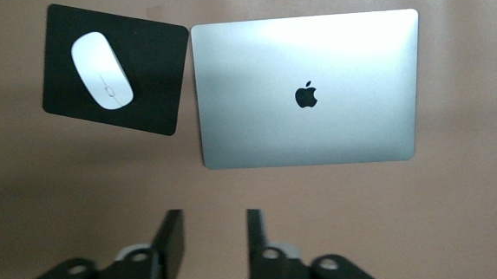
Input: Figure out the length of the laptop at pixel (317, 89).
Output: 30.4 centimeters
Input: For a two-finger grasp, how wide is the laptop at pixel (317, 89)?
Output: 21.1 centimeters
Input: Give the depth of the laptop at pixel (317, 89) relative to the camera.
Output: 46.8 centimeters
